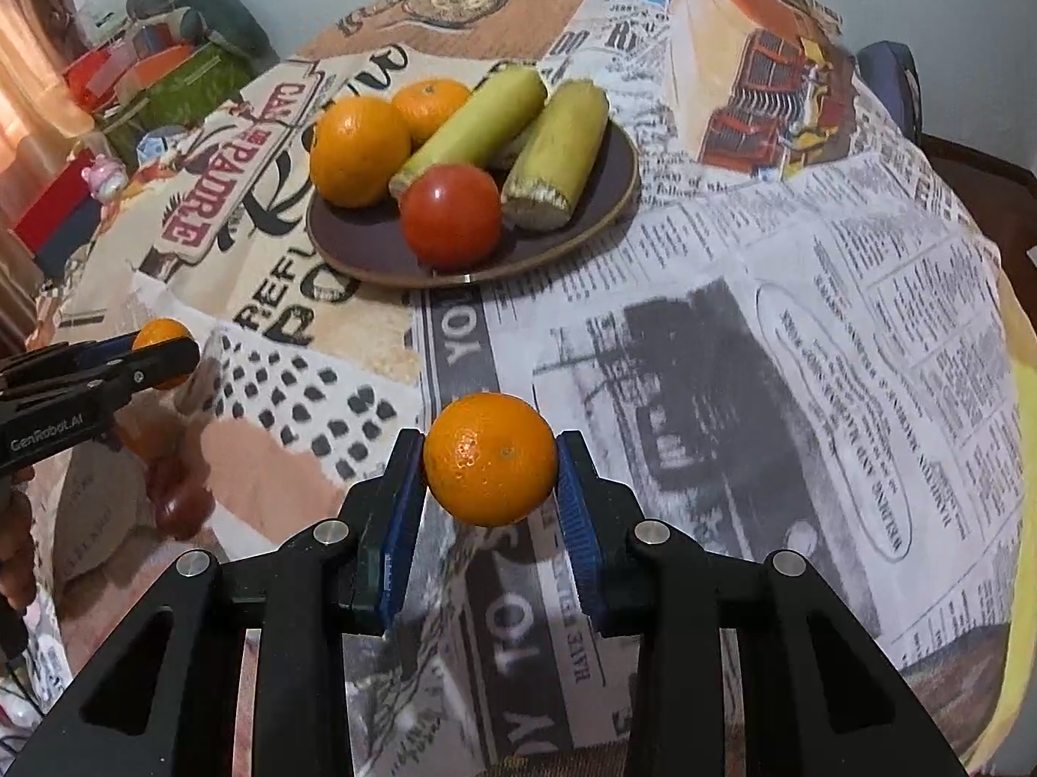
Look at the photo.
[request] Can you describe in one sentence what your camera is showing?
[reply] My gripper is holding an orange fruit above a table covered with a printed cloth, with a plate of produce further back and another gripper at the left holding an orange item.
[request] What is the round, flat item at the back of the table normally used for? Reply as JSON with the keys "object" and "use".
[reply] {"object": "plate", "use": "holding or serving food"}
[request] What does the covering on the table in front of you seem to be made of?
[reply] Printed fabric
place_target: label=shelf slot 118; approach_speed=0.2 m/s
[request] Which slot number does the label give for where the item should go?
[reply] Shelf slot 118
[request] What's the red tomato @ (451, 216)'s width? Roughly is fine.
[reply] 5 centimetres.
